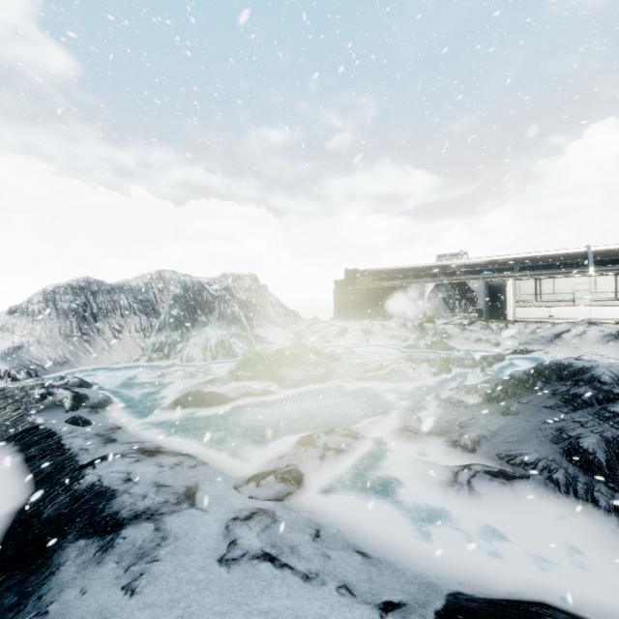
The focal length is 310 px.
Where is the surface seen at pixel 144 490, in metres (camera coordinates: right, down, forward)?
(-2.57, 2.83, 4.83)

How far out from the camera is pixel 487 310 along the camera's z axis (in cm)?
2119

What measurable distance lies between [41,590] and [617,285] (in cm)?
2462

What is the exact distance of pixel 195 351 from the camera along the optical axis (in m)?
16.7

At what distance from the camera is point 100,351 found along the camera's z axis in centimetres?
1808

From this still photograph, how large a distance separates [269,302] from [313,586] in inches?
980

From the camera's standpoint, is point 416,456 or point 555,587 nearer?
point 555,587

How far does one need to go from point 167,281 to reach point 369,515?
24.8 metres

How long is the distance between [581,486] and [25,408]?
1299 cm

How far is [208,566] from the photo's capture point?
3486 millimetres

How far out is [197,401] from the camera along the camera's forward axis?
962 cm

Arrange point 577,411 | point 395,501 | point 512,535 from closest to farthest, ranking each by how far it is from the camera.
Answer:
point 512,535 → point 395,501 → point 577,411

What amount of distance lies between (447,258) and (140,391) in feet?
85.4

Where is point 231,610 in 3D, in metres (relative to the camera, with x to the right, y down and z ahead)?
(-0.75, 2.90, 2.98)

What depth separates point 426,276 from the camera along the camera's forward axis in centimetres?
3020

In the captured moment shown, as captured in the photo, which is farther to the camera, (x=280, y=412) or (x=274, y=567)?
(x=280, y=412)

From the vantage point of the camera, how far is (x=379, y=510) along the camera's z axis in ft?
16.4

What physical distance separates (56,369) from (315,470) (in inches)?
628

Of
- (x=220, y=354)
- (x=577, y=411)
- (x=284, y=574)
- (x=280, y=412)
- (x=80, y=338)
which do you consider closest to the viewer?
(x=284, y=574)

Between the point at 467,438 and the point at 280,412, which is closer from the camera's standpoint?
the point at 467,438

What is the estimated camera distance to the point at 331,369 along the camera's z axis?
12891 millimetres

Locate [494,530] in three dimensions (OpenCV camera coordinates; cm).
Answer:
(269, 321, 449)

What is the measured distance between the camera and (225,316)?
22.3 m
